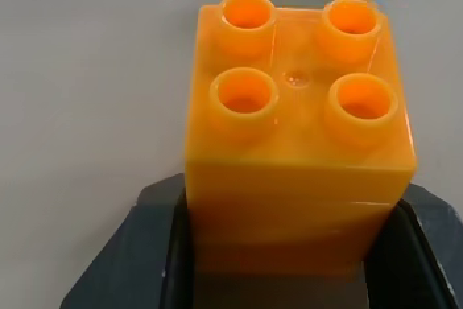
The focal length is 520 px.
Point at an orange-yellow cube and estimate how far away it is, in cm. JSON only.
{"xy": [300, 156], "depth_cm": 7.3}
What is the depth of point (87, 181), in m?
0.104
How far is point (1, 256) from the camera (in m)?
0.097
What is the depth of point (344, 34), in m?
0.080
